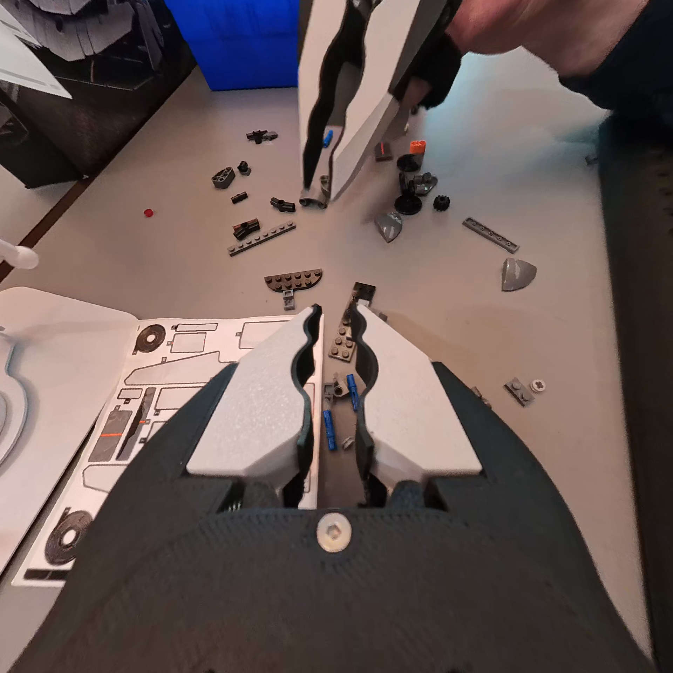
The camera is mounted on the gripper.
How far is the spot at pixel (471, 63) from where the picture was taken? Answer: 343 millimeters, roughly.
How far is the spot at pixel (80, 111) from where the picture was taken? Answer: 297 millimeters, roughly.
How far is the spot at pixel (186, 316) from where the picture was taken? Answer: 227 millimeters, roughly.
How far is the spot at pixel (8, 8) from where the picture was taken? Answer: 235 millimeters, roughly.
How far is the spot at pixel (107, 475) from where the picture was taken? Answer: 169 millimeters, roughly.
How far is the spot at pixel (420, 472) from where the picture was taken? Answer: 62 millimeters, roughly.
